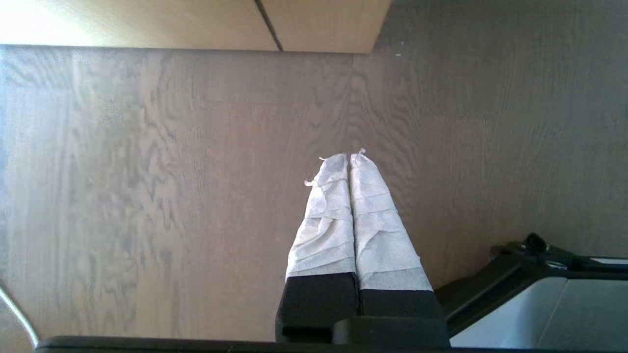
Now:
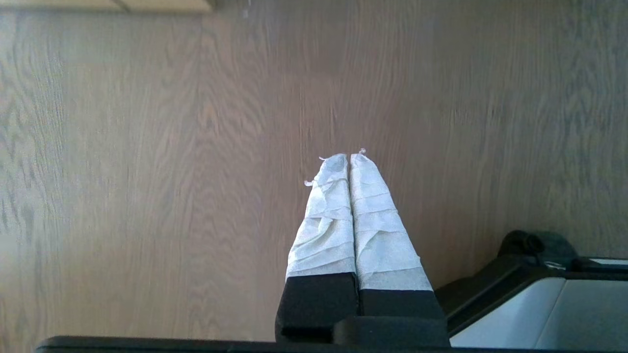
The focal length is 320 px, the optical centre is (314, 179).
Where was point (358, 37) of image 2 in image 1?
[511, 80]
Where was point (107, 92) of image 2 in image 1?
[252, 133]
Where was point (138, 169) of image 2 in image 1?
[282, 211]
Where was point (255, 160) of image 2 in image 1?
[403, 202]
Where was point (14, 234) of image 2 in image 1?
[151, 274]
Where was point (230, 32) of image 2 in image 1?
[382, 74]
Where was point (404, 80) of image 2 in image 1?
[556, 123]
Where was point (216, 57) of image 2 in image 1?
[366, 98]
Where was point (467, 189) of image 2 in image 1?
[616, 230]
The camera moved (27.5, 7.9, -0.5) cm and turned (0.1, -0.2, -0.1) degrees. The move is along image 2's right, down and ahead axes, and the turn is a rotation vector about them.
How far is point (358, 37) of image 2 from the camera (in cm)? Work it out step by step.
Match in image 1: (511, 80)
Lens distortion: small
With the camera's turn undone = (511, 80) rotated by (-0.1, 0.2, 0.1) degrees = (513, 81)
Parallax in x = 513 - 358 = 155 px
Pixels from centre = 513 - 314 = 199 px
Depth = (focal length * move right - pixels from centre * move ahead) / parallax = (320 * 27.5 - 199 * (-0.5)) / 155 = (8800 - (-99.5)) / 155 = 8899.5 / 155 = 57.4 cm
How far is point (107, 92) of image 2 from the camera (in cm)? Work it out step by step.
Match in image 1: (252, 133)
Lens distortion: small
With the camera's turn undone = (252, 133) rotated by (-0.1, 0.2, 0.1) degrees = (253, 133)
Parallax in x = 253 - 107 = 146 px
Pixels from centre = 253 - 314 = -61 px
Depth = (focal length * move right - pixels from centre * move ahead) / parallax = (320 * 27.5 - (-61) * (-0.5)) / 146 = (8800 - 30.5) / 146 = 8769.5 / 146 = 60.1 cm
